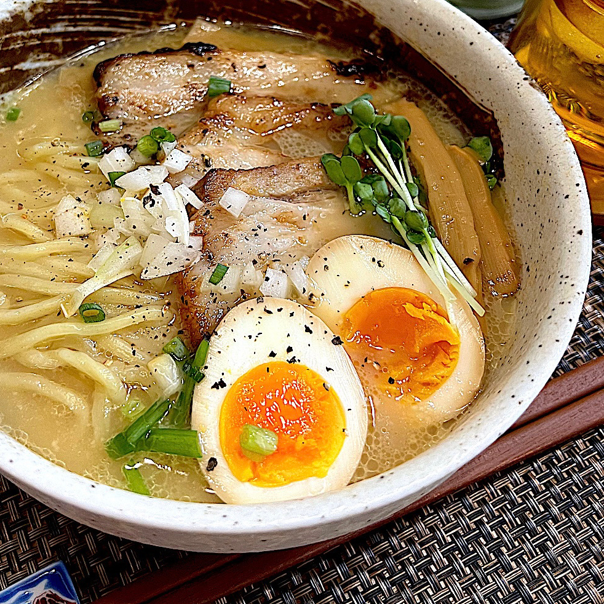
what length is the chashu pork slice at (240, 67)
Report lengths in inches.
~3.5 inches
I'm wondering whether the soft-boiled egg half at (277, 406) is less wide than 3.7 inches.
yes
Tell me the distance from the viewpoint to the chashu pork slice at (240, 67). Report lengths in inches.
~13.9 inches
Give me the depth of the microgreen sprout at (393, 190). Report lengths in inches.
~12.9 inches
If you measured the microgreen sprout at (393, 190) with a tape, what would you get along its longest side (inches)?
~2.8 inches
